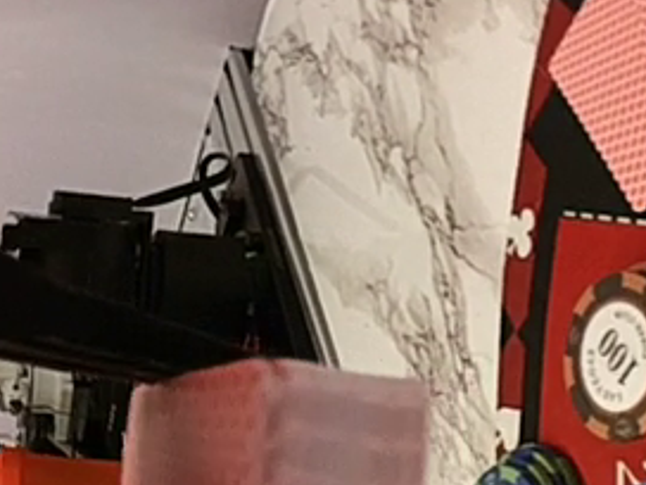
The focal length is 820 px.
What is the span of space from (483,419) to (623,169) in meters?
0.097

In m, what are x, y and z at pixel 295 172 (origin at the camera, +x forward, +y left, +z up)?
(0.452, 0.015, 0.039)

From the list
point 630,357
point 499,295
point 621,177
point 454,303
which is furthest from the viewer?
point 454,303

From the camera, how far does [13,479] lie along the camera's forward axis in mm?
724

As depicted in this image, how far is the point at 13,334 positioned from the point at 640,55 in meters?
0.172

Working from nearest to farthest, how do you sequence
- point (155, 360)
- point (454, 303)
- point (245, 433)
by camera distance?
point (245, 433), point (155, 360), point (454, 303)

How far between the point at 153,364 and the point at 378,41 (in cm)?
28.6

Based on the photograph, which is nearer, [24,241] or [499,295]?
[499,295]

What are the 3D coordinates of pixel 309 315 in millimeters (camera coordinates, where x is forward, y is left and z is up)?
(412, 7, -36)

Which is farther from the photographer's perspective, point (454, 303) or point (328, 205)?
point (328, 205)

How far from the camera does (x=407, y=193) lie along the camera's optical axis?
1.070 ft

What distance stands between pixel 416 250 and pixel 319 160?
120mm

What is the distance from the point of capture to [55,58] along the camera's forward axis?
600 mm

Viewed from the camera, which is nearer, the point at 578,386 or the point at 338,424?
the point at 338,424

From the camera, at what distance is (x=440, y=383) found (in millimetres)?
287

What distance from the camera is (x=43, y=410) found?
4.438ft

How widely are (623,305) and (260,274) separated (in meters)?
0.289

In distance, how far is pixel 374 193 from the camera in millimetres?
353

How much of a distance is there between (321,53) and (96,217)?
0.482 feet

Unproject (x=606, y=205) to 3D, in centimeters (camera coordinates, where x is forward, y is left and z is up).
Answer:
(21.2, -7.6, 0.9)

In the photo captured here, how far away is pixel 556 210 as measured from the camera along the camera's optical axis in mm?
232

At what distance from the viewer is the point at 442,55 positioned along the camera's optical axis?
1.014ft

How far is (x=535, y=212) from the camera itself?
0.242 meters
